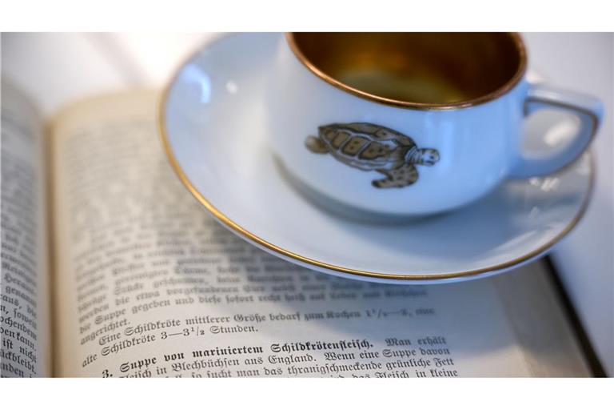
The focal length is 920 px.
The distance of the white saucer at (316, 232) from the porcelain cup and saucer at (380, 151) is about 3.7cm.
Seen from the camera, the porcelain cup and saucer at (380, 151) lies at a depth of 28.1cm.
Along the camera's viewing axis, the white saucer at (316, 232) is 30.0cm out.
